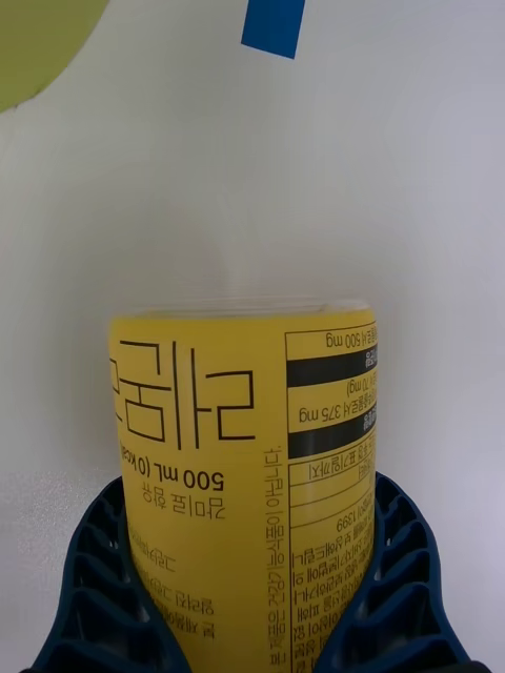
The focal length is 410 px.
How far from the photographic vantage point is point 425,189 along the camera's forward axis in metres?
0.155

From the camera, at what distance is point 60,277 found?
138 mm

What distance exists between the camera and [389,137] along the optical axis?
151 mm

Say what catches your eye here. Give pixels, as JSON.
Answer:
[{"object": "yellow bottle", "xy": [241, 420]}]

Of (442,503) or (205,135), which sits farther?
(442,503)

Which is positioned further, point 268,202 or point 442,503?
point 442,503

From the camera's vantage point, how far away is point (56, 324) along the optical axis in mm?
139

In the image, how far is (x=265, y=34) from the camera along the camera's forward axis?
0.463 feet

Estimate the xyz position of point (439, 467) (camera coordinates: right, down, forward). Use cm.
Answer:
(7.7, 5.3, 16.7)

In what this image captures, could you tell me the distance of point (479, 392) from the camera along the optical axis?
0.166 metres

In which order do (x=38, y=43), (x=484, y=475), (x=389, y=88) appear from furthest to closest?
(x=484, y=475) → (x=389, y=88) → (x=38, y=43)

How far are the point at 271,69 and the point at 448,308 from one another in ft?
0.359

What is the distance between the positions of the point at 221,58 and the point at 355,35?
49 millimetres

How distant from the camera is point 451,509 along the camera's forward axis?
0.169 m

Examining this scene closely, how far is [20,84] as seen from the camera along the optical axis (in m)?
0.129

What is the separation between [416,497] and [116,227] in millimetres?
154

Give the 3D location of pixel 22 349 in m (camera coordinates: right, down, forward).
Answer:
(-0.077, 0.004, 0.138)

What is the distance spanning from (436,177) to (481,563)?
6.33 inches
